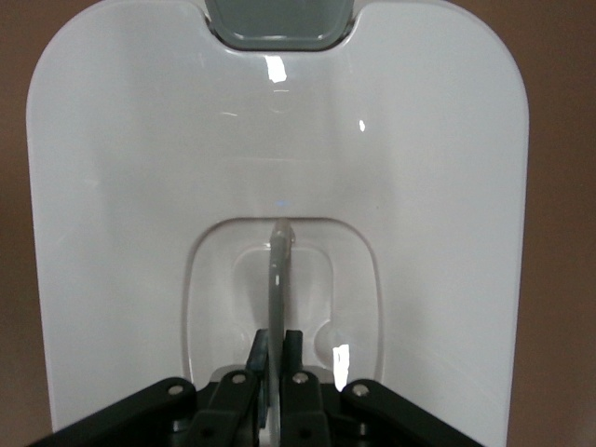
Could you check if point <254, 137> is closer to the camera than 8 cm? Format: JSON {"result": false}
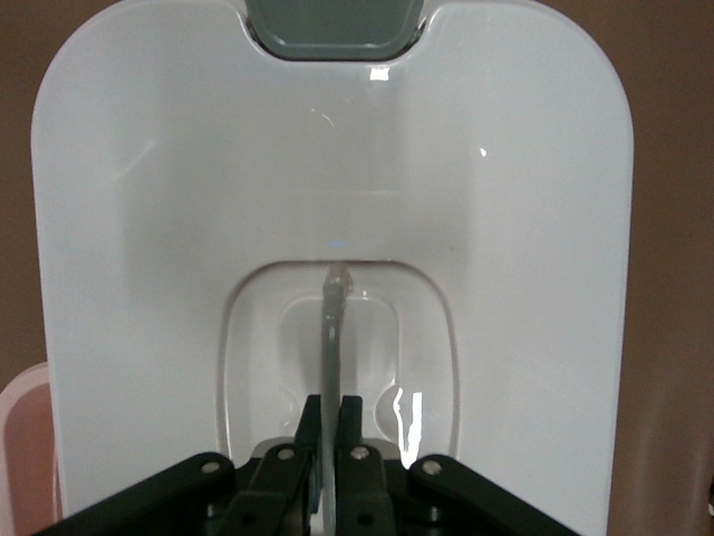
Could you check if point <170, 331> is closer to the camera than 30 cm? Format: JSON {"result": true}
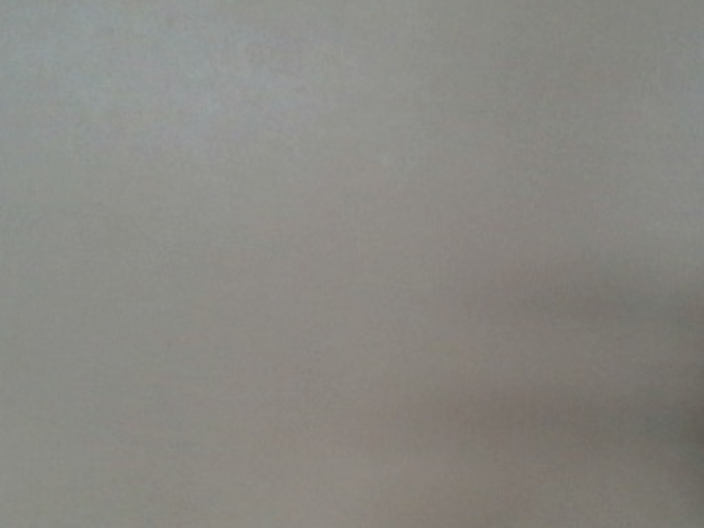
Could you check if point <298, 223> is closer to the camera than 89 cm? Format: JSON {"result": true}
